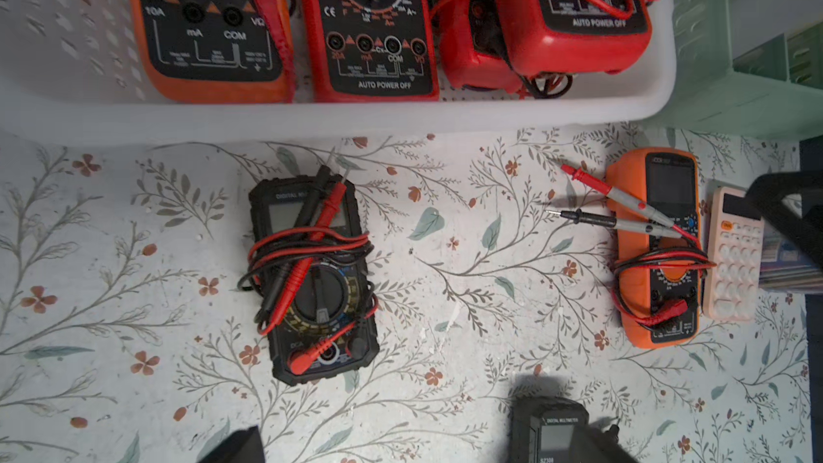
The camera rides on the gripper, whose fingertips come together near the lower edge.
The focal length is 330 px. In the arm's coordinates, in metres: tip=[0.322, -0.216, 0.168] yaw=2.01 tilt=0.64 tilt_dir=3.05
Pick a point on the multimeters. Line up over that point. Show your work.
Multimeters: at (372, 43)
Spot straight below the gripper: (346, 361)
Gap right in the picture ≈ 0.014 m
Gap up in the picture ≈ 0.192 m
Picture right, in the arm's axes = (cos(yaw), sin(yaw)) = (cos(2.01), sin(2.01)) = (-0.425, 0.905)
Picture up, in the arm's axes = (-sin(yaw), cos(yaw)) = (-0.905, -0.425)
Move = gap right × picture right + gap up × picture up = 0.014 × (-0.425, 0.905) + 0.192 × (-0.905, -0.425) = (-0.180, -0.069) m
Target = tip + move = (0.322, -0.216) + (-0.180, -0.069) = (0.142, -0.285) m
Distance to move = √((-0.180)² + (-0.069)²) = 0.193 m
Lined up already (within 0.02 m)? 0.193 ≥ 0.02, so no
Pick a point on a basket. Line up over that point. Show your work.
Basket: at (299, 119)
Spot straight below the gripper: (346, 361)
Gap right in the picture ≈ -0.032 m
Gap up in the picture ≈ 0.107 m
Picture right, in the arm's axes = (cos(yaw), sin(yaw)) = (cos(2.01), sin(2.01)) = (-0.425, 0.905)
Picture up, in the arm's axes = (-sin(yaw), cos(yaw)) = (-0.905, -0.425)
Move = gap right × picture right + gap up × picture up = -0.032 × (-0.425, 0.905) + 0.107 × (-0.905, -0.425) = (-0.083, -0.074) m
Target = tip + move = (0.322, -0.216) + (-0.083, -0.074) = (0.239, -0.290) m
Distance to move = √((-0.083)² + (-0.074)²) = 0.111 m
Lined up already (within 0.02 m)? 0.111 ≥ 0.02, so no
